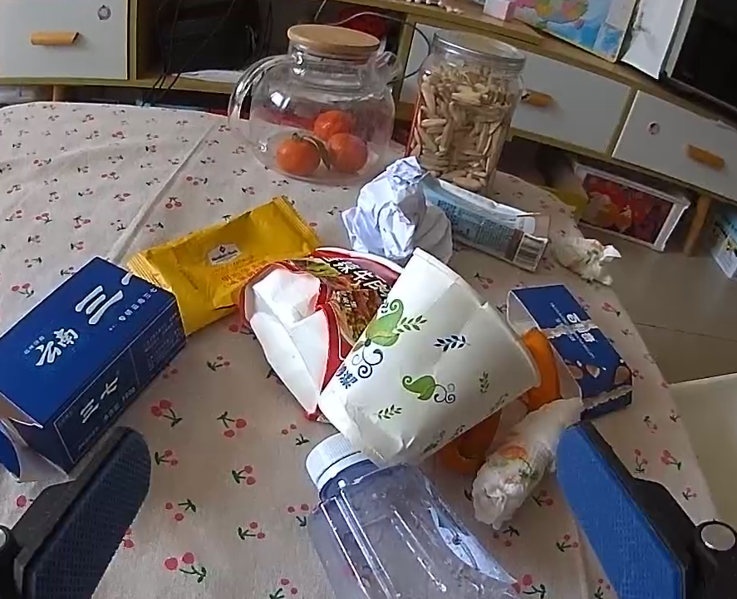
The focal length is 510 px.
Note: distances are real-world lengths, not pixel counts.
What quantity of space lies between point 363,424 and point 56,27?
109.0cm

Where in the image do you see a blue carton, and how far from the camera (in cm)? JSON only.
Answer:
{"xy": [82, 356], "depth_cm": 21.6}

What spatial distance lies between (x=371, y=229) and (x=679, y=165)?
100.3 cm

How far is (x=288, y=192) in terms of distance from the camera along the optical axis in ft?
1.43

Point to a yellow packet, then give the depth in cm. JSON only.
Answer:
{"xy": [232, 255], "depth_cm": 34.9}

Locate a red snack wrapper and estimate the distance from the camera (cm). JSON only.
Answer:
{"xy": [331, 288], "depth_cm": 26.9}

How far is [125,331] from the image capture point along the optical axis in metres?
0.24

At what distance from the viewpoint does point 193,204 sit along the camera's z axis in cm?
39.7

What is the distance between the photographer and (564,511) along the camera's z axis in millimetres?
249

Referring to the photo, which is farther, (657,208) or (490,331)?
(657,208)

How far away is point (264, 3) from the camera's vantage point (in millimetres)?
930

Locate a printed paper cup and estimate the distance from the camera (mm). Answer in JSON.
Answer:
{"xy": [423, 365], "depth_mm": 208}

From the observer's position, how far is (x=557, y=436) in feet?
0.79

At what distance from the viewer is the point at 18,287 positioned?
289 mm

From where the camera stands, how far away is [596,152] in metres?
1.01

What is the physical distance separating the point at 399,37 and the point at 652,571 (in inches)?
40.06

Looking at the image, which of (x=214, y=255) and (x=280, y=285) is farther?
(x=214, y=255)

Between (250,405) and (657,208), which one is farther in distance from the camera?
(657,208)

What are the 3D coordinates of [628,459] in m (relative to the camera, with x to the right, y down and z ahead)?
(0.166, 0.102, 0.285)

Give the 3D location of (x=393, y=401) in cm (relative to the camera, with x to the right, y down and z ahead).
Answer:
(1.0, 4.2, 20.8)
